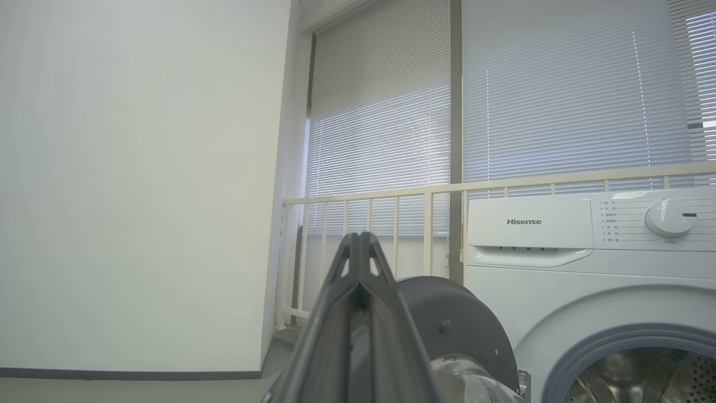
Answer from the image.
Operator: Guess how far the surface at (453, 346) is from the lens.
Robot: ~351 mm
